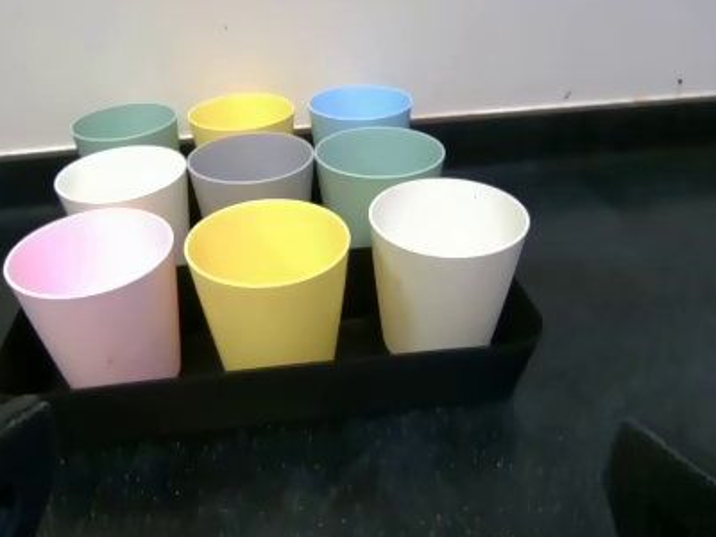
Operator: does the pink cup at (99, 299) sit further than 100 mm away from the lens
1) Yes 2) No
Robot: 1
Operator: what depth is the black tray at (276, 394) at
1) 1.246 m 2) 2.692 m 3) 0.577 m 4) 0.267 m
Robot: 4
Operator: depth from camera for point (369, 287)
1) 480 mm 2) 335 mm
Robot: 2
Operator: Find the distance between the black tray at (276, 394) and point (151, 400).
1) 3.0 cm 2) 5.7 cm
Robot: 2
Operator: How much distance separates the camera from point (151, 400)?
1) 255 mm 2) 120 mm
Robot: 1
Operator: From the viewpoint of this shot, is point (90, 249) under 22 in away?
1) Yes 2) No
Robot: 1
